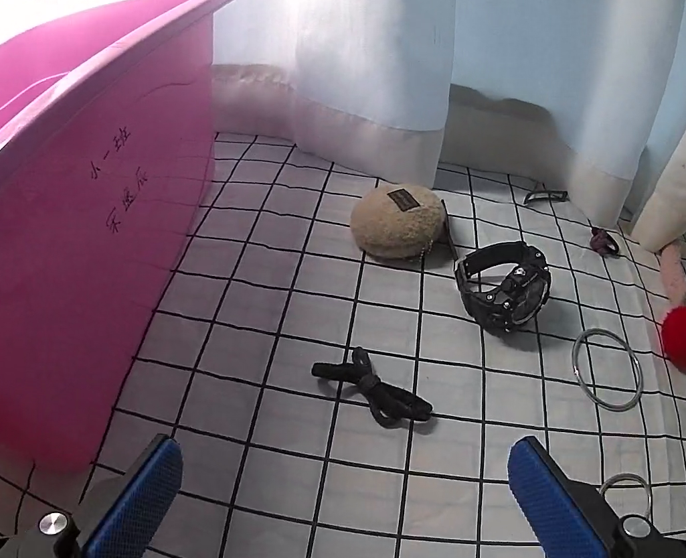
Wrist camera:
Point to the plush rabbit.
No plush rabbit in view, so I can't say.
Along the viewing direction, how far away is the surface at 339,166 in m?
0.409 meters
